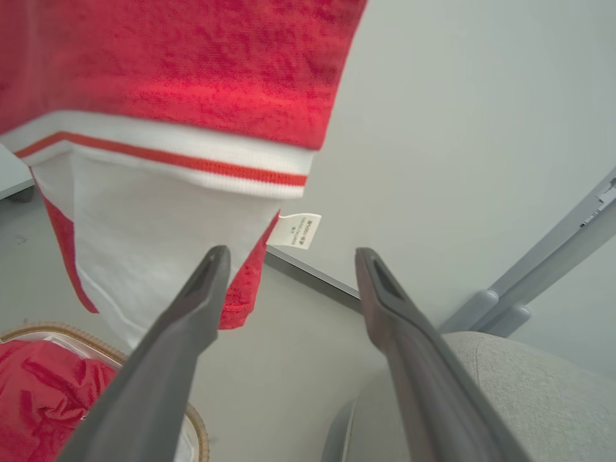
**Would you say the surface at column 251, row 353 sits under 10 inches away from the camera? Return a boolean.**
false

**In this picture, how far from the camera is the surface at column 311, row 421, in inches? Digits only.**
22.1

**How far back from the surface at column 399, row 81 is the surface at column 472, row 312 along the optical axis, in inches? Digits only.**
6.4

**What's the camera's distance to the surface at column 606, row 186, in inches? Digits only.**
20.0

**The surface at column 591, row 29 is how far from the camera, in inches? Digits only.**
16.3

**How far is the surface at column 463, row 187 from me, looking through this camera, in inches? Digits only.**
22.1

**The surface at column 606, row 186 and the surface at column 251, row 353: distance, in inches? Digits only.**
26.1

